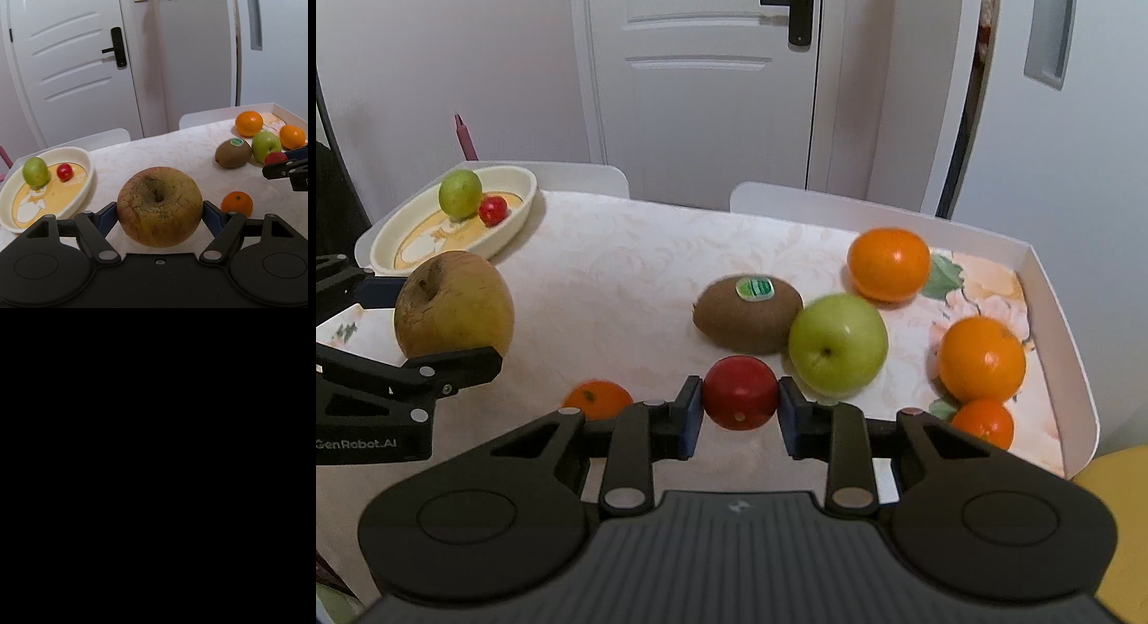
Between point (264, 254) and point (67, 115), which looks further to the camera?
point (67, 115)

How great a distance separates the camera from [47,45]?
834mm

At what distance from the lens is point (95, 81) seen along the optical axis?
106.0 centimetres

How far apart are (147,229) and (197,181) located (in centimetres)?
15.4

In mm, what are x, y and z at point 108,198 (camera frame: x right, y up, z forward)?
(-67, -64, 248)

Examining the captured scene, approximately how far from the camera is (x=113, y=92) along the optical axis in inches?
44.33

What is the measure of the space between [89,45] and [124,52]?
23.6 centimetres

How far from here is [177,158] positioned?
0.995ft

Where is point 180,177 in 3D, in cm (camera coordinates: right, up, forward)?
(2.0, -1.8, 13.6)

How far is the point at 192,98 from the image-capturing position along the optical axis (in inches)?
28.69

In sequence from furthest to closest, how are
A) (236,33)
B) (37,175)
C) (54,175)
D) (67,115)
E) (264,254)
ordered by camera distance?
(67,115) > (236,33) > (54,175) > (37,175) > (264,254)

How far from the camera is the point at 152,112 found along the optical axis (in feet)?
4.17

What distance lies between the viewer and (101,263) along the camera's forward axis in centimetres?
5.4

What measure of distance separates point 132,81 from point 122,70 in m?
0.11

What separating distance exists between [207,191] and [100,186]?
6.48 inches

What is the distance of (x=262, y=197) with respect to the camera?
0.20 m

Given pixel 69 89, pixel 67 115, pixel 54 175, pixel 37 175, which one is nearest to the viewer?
pixel 37 175

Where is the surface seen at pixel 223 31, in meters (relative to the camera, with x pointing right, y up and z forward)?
(0.178, 0.325, 0.357)

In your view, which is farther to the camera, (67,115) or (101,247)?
(67,115)

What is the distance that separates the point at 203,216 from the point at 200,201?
0.044 feet

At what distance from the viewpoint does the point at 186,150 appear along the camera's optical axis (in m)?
0.32

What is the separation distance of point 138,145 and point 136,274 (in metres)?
0.31

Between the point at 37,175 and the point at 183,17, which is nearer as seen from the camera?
the point at 37,175
